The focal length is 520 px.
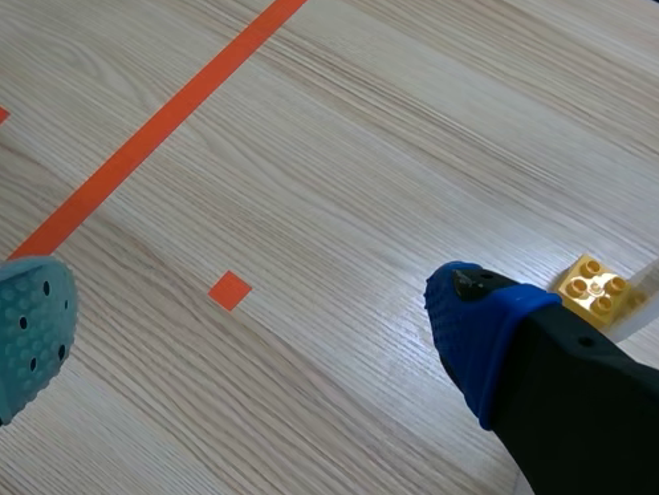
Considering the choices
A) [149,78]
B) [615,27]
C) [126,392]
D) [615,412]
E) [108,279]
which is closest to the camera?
[615,412]

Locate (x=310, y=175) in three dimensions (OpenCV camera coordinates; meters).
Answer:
(-0.013, -0.048, 0.352)

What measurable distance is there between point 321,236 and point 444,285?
0.219 meters

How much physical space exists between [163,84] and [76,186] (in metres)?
0.100

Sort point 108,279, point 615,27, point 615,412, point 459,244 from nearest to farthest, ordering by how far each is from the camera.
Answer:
point 615,412 < point 108,279 < point 459,244 < point 615,27

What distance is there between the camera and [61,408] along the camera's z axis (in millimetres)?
279

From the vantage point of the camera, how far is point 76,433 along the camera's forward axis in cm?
27.4

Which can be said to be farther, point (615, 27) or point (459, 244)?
point (615, 27)

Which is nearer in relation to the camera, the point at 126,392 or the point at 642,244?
the point at 126,392

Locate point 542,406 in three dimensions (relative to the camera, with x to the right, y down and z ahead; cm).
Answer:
(3.6, 2.7, 8.9)

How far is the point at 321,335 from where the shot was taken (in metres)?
0.306

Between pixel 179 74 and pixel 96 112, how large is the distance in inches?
2.59

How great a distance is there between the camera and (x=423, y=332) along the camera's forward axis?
31.2cm

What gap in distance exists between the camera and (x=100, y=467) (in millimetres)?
268

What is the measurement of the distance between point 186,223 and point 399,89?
183 millimetres

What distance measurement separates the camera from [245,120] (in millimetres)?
367

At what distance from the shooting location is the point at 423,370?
302mm

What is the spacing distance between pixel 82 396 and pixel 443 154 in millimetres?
276

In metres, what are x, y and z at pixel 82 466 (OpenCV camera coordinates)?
(-0.133, 0.118, 0.267)

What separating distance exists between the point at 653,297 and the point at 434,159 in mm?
160

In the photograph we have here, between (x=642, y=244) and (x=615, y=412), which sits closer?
(x=615, y=412)

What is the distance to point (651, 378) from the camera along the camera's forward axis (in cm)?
7.0

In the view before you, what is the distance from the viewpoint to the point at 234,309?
0.309m
